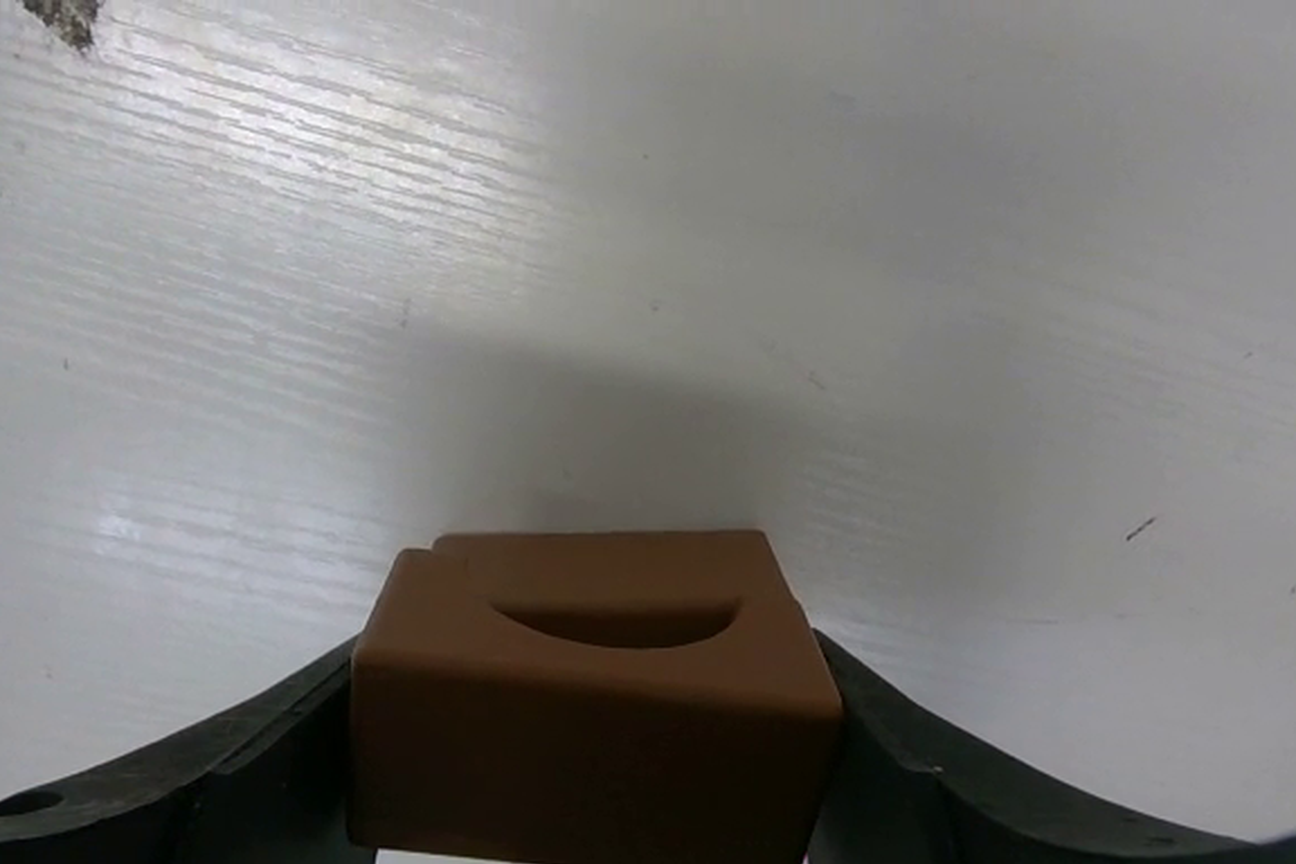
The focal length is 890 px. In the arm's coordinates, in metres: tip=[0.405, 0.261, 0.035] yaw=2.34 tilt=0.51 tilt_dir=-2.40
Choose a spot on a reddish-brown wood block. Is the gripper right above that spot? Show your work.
Reddish-brown wood block: pixel (592, 709)
Spot straight below the gripper: (595, 646)
Gap right in the image ≈ 0.000 m
Gap up in the image ≈ 0.015 m (measured parallel to the ground, though from here the point appears below the landing spot)
Image right, in the arm's axes = (cos(yaw), sin(yaw)) = (cos(2.34), sin(2.34)) = (-0.696, 0.718)
Image up, in the arm's axes = (-sin(yaw), cos(yaw)) = (-0.718, -0.696)
Move = gap right × image right + gap up × image up = 0.000 × (-0.696, 0.718) + 0.015 × (-0.718, -0.696) = (-0.011, -0.010) m
Goal = tip + move = (0.405, 0.261) + (-0.011, -0.010) = (0.394, 0.251) m
Distance to move = √((-0.011)² + (-0.010)²) = 0.015 m
Lined up (within 0.02 m)? 0.015 < 0.02, so yes
